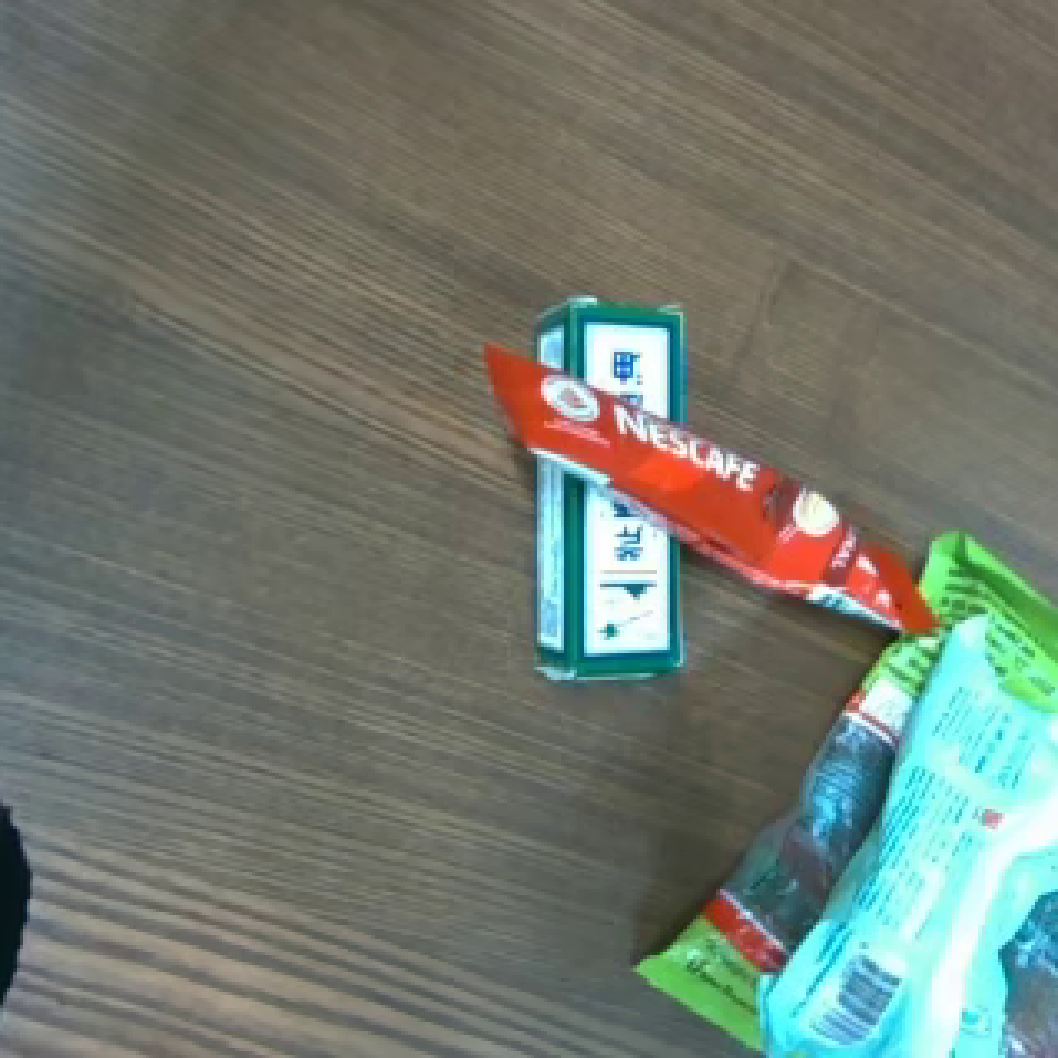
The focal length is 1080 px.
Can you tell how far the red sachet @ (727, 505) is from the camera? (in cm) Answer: 28.2
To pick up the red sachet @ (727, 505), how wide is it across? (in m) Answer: 0.025
